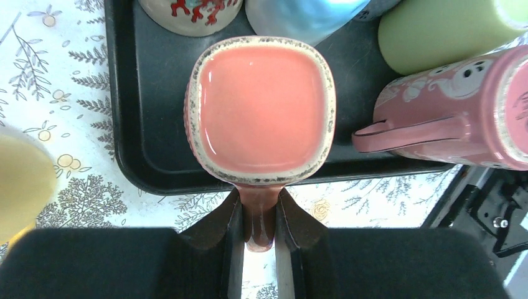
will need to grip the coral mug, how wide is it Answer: approx. 4.8 cm
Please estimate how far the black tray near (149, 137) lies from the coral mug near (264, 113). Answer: approx. 16.9 cm
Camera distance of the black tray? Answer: approx. 22.6 cm
